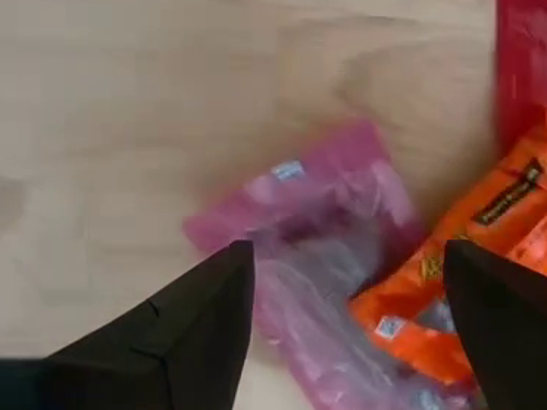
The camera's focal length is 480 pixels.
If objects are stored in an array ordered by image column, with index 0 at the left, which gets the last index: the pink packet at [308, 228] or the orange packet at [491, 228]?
the orange packet

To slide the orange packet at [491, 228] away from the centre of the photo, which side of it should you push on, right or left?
left

